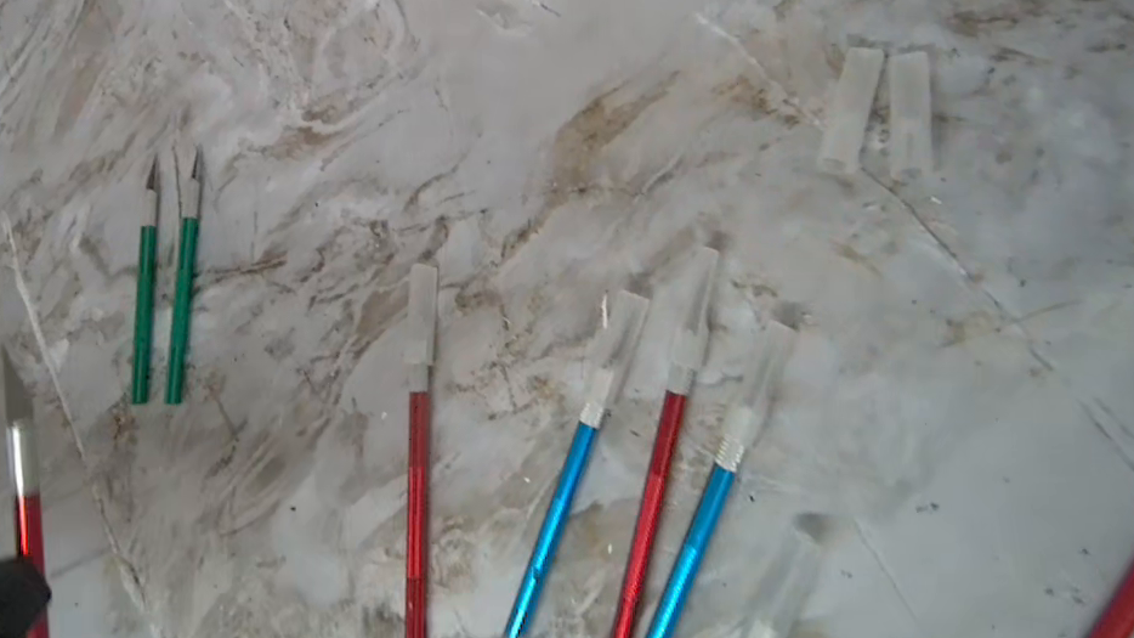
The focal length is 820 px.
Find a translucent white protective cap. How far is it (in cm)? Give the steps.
Position in the image: (742, 423)
Opposite edges: (723, 467), (787, 325)
Span in the image = √((787 - 723)² + (467 - 325)²) = 156 px
Actual span ≈ 4.9 cm
Depth = focal length × actual span / span in the image = 820 × 4.9 / 156 = 25.8 cm
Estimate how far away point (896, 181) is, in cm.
27.1
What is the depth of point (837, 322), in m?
0.270
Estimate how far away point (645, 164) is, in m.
0.320
